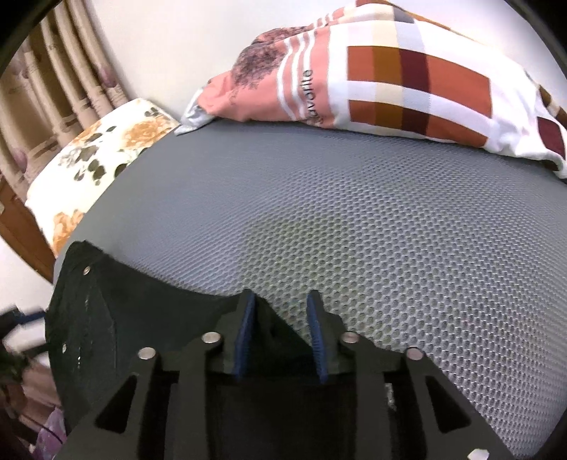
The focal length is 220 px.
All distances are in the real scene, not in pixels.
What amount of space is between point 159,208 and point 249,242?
17.5 cm

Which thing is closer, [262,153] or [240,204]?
[240,204]

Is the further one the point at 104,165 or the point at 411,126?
the point at 104,165

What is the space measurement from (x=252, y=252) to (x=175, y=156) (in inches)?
13.19

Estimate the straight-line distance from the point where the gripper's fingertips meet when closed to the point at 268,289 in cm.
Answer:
2.5

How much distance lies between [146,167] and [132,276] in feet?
1.200

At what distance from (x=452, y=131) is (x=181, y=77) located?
2.496 feet

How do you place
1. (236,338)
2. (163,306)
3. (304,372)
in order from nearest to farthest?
(236,338), (304,372), (163,306)

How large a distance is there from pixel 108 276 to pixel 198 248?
3.96 inches

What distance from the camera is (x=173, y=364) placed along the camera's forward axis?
63mm

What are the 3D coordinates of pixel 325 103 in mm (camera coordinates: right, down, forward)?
(50, -161, 217)

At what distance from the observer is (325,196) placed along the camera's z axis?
191mm

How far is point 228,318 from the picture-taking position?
0.093m

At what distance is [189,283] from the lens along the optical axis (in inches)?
6.83

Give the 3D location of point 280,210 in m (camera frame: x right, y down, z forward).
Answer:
(-0.002, -0.026, 0.195)

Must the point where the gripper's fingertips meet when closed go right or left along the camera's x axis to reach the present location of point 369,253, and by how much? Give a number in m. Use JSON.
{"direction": "right", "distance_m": 0.060}

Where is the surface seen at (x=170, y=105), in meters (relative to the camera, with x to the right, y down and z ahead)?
(-0.443, -0.532, 0.659)

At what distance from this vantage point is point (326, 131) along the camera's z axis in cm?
26.4

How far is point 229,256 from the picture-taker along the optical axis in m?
0.180

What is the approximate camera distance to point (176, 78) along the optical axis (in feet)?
1.730

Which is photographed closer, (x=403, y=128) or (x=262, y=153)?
(x=403, y=128)

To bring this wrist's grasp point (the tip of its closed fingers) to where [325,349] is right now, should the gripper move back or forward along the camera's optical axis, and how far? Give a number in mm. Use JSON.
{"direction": "back", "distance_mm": 56}

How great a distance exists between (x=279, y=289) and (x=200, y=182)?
0.200 meters

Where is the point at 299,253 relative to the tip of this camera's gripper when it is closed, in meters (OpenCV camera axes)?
(0.011, -0.027, 0.034)

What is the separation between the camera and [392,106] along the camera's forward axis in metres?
0.179

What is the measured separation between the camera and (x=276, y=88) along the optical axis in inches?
9.52

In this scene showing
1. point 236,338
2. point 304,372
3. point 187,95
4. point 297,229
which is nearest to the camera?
point 236,338
